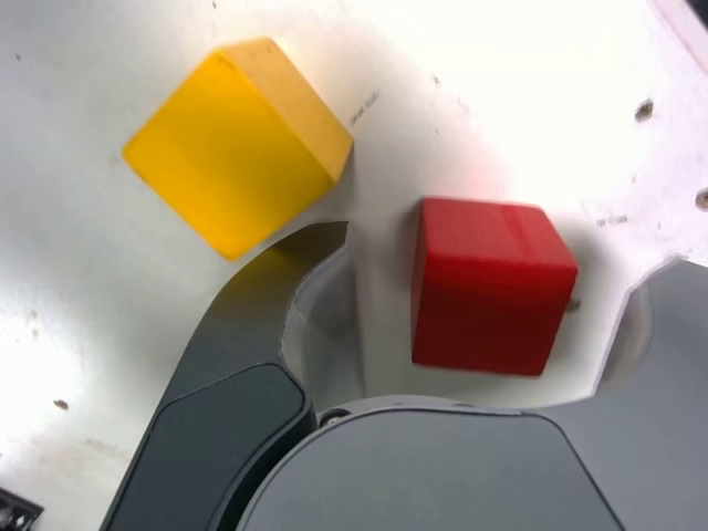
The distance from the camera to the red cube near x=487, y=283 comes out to 10.9 cm.
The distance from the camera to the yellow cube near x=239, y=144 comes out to 10.3 cm.
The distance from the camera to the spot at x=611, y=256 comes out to 15.1 cm.
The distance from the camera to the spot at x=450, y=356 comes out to 12.1 cm.
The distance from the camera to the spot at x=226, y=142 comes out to 10.3 cm.
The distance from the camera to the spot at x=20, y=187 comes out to 16.2 cm.
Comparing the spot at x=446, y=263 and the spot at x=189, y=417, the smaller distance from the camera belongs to the spot at x=189, y=417.
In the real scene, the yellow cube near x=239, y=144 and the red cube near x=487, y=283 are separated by 7.0 cm, point to point.
